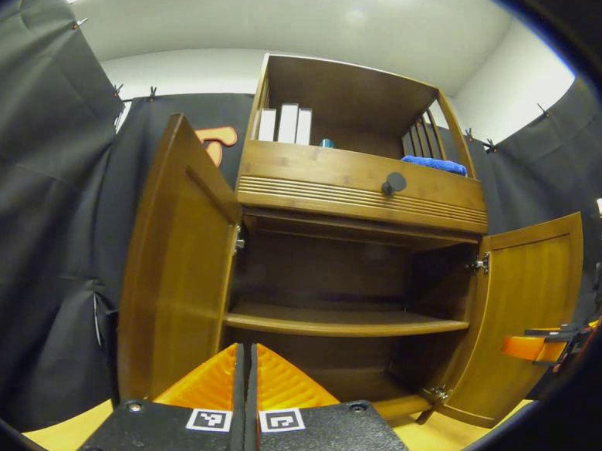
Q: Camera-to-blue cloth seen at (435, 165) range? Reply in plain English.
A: It's roughly 0.517 m from the lens.
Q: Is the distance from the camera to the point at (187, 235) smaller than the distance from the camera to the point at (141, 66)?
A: yes
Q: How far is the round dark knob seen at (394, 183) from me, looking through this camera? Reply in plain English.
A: 0.425 m or so.
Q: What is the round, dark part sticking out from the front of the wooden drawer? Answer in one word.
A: knob
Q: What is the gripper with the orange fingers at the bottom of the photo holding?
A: nothing
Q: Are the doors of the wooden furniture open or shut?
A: wide open
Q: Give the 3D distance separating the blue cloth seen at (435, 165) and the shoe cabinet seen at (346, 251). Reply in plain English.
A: Just about 0.395 m.
